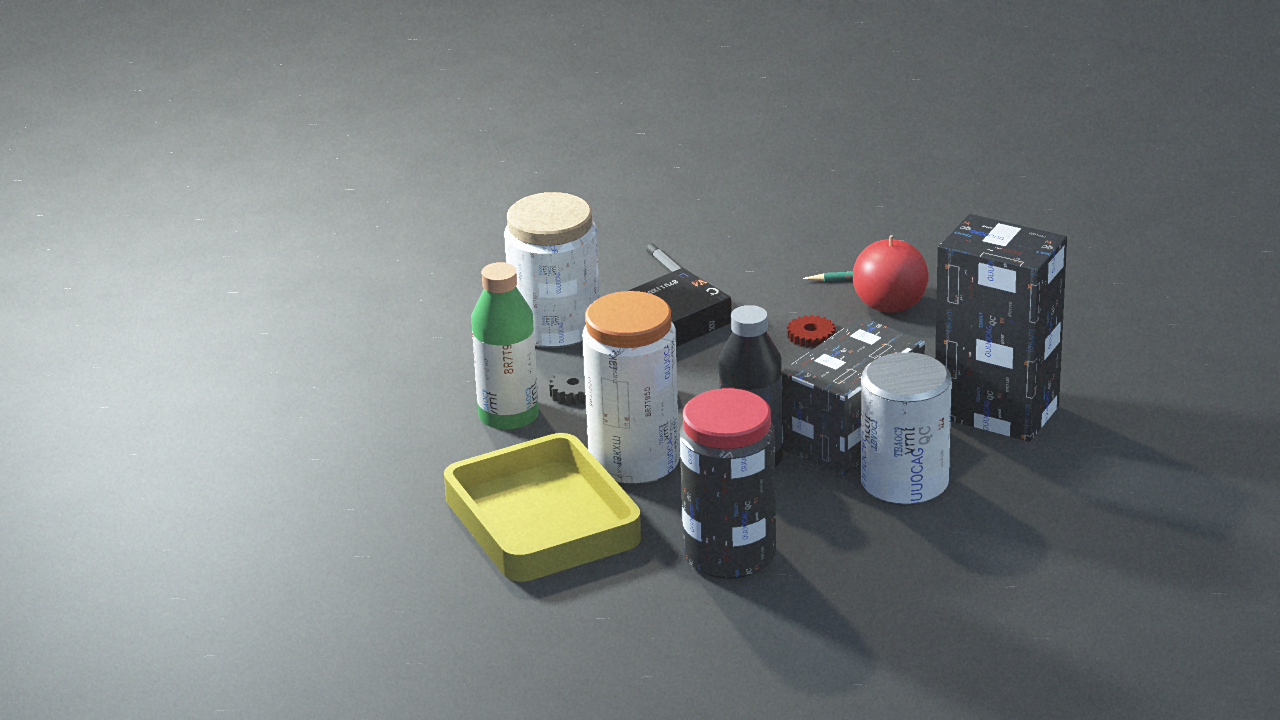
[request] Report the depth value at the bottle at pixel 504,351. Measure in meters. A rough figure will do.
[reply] 2.6
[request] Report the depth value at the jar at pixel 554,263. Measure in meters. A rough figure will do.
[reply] 2.7
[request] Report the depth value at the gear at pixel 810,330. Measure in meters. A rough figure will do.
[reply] 2.7
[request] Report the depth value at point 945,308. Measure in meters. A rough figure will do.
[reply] 2.5
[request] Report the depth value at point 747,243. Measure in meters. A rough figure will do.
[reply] 2.9
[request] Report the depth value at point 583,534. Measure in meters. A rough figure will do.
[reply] 2.4
